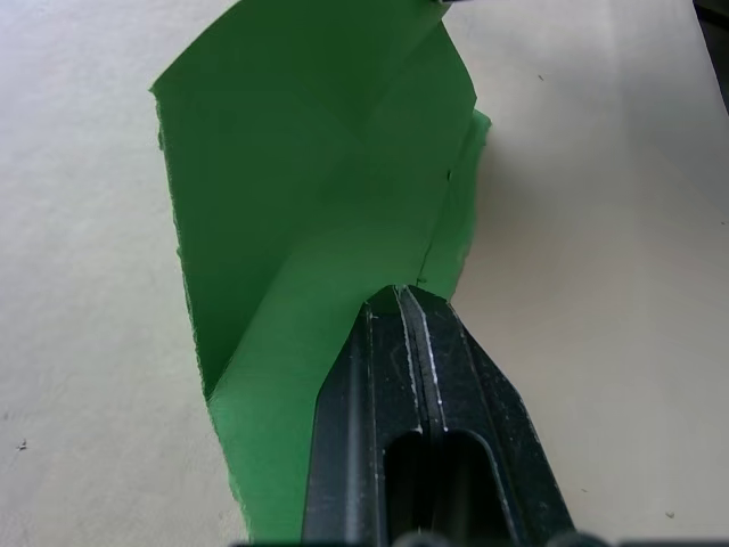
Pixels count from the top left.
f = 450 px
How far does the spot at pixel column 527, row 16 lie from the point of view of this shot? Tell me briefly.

About 0.190 m.

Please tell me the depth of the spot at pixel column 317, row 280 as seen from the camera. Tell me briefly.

The camera is 0.102 m from the spot at pixel column 317, row 280.

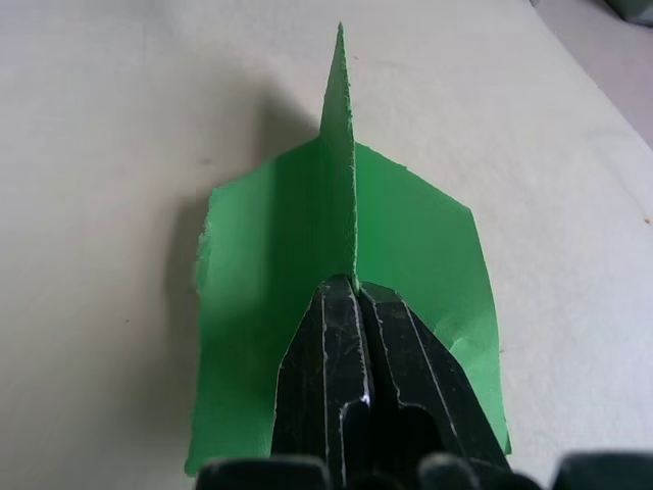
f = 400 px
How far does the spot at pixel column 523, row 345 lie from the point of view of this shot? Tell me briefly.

About 0.146 m.

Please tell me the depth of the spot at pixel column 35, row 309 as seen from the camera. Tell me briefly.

The camera is 0.105 m from the spot at pixel column 35, row 309.

